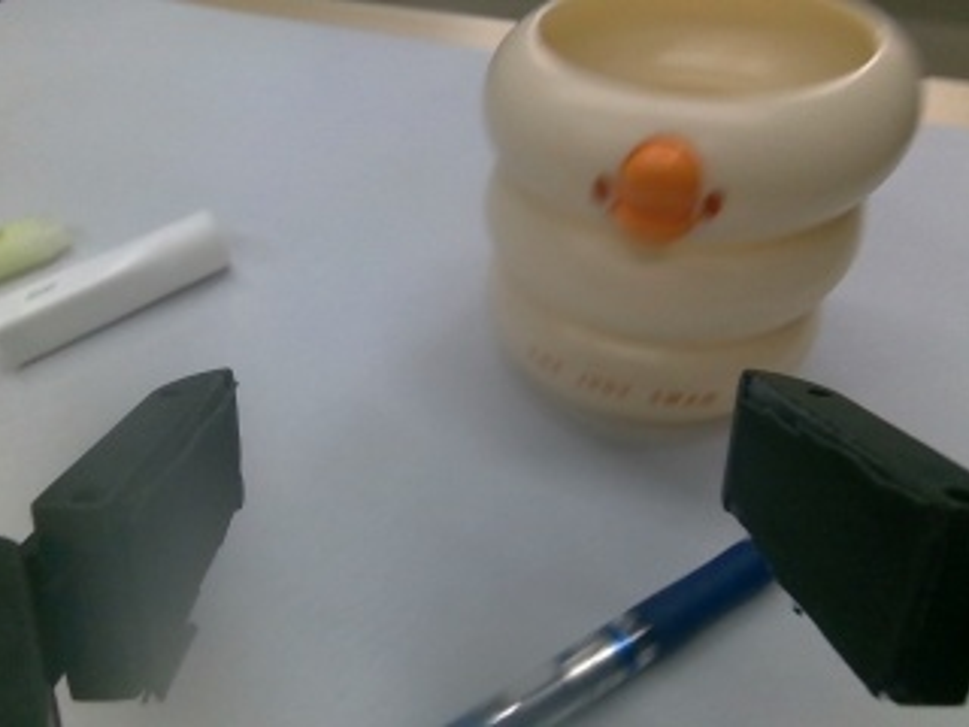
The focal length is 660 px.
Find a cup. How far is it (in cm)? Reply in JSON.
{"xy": [691, 228], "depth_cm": 14.1}
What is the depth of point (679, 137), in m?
0.134
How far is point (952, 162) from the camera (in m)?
0.279
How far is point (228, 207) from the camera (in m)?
0.300
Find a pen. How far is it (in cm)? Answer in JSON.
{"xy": [628, 637], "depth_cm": 14.7}
